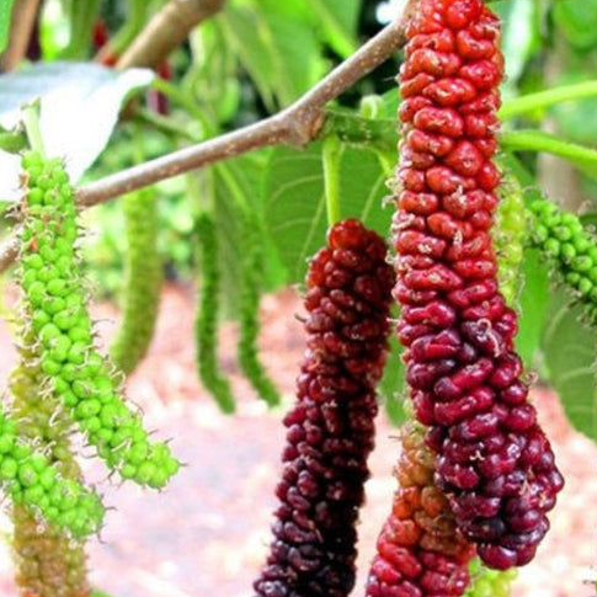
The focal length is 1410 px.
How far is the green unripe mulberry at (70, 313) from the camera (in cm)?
22.1
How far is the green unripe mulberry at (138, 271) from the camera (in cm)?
44.4
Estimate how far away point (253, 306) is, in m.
0.393
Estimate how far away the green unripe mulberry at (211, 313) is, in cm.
42.1
